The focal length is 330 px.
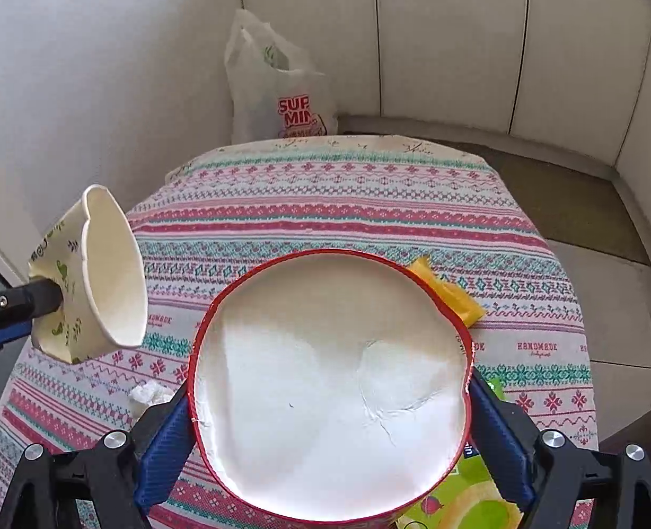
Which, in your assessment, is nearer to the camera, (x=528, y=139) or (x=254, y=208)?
(x=254, y=208)

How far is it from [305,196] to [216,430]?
0.338 m

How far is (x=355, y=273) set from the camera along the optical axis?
0.114 m

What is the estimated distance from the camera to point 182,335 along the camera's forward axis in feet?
0.934

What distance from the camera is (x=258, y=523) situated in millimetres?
171

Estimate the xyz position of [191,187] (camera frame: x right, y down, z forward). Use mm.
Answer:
(-203, -118, 459)

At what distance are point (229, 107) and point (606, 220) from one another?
114.2 centimetres

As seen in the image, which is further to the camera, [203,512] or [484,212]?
[484,212]

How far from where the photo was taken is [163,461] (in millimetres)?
71

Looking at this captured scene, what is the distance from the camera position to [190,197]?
1.449ft

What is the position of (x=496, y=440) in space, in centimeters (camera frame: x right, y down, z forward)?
(4.8, 4.9, 7.3)

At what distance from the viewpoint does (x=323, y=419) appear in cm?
9.1

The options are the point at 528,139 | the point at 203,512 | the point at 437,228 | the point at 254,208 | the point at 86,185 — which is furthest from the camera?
the point at 528,139

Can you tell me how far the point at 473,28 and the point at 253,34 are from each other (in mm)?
575

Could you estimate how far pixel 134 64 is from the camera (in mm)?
500

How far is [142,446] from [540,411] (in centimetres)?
26.2

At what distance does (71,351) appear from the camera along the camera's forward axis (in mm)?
123

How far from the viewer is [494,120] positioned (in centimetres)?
82.1

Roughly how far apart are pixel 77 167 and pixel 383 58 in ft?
2.650

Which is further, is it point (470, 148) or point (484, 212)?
point (470, 148)

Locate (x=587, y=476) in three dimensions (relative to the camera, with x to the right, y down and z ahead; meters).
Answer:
(0.063, 0.050, 0.047)

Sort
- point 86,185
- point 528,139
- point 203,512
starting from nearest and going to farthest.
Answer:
1. point 203,512
2. point 86,185
3. point 528,139

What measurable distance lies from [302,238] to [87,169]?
0.463m
